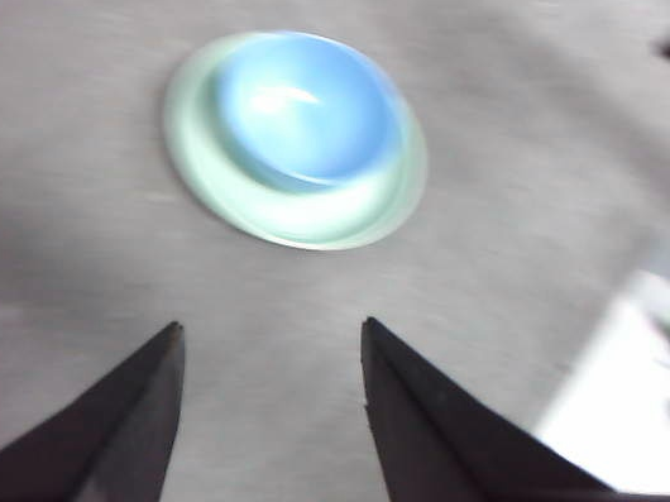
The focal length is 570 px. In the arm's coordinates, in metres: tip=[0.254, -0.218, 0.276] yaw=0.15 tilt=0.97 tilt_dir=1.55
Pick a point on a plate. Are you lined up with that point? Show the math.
Plate: at (192, 142)
Where the gripper would land if it went straight down: (170, 493)
Gap right in the image ~ -0.010 m (measured in the arm's xy plane; from this camera angle, the point appears right of the landing spot)
Gap up in the image ~ 0.231 m
Image right, in the arm's axes = (cos(yaw), sin(yaw)) = (cos(0.15), sin(0.15)) = (0.989, 0.149)
Image up, in the arm's axes = (-sin(yaw), cos(yaw)) = (-0.149, 0.989)
Move = gap right * image right + gap up * image up = -0.010 * (0.989, 0.149) + 0.231 * (-0.149, 0.989) = (-0.044, 0.227) m
New position = tip + move = (0.254, -0.218) + (-0.044, 0.227) = (0.210, 0.009) m
Length of the move = sqrt((-0.044)**2 + 0.227**2) = 0.231 m
Lined up (within 0.02 m)? 0.231 >= 0.02, so no
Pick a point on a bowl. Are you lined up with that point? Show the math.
Bowl: at (304, 104)
Where the gripper would land if it went straight down: (170, 493)
Gap right in the image ~ 0.081 m
Gap up in the image ~ 0.293 m
Image right, in the arm's axes = (cos(yaw), sin(yaw)) = (cos(0.15), sin(0.15)) = (0.989, 0.149)
Image up, in the arm's axes = (-sin(yaw), cos(yaw)) = (-0.149, 0.989)
Move = gap right * image right + gap up * image up = 0.081 * (0.989, 0.149) + 0.293 * (-0.149, 0.989) = (0.036, 0.302) m
New position = tip + move = (0.254, -0.218) + (0.036, 0.302) = (0.290, 0.084) m
Length of the move = sqrt(0.036**2 + 0.302**2) = 0.304 m
Lined up (within 0.02 m)? 0.304 >= 0.02, so no
